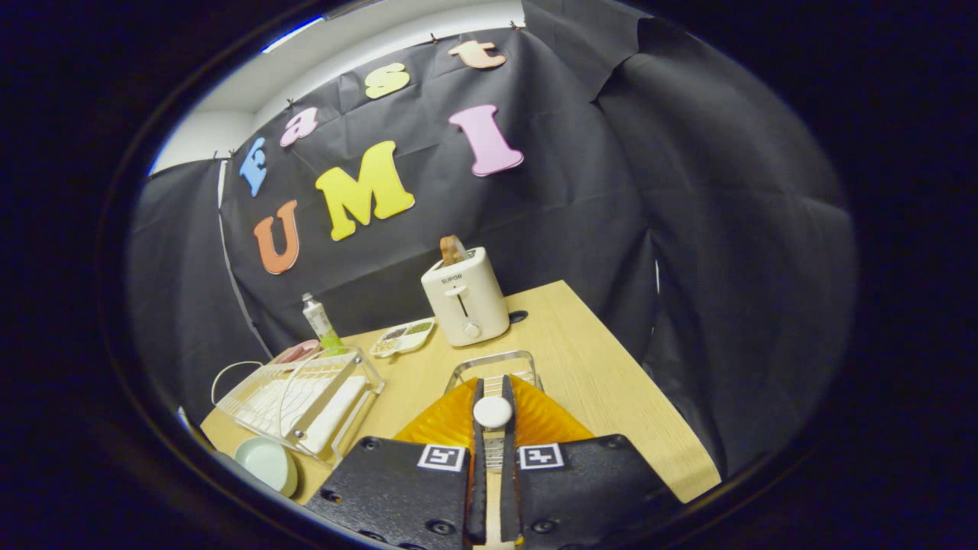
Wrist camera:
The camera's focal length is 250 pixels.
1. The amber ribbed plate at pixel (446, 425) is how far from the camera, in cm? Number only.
8.5
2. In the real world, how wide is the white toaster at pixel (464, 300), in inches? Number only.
4.7
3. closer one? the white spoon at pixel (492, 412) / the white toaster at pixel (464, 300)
white spoon
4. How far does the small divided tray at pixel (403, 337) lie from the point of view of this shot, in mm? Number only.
530
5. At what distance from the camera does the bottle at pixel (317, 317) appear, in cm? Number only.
51.6
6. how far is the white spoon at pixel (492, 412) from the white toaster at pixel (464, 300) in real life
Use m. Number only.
0.303
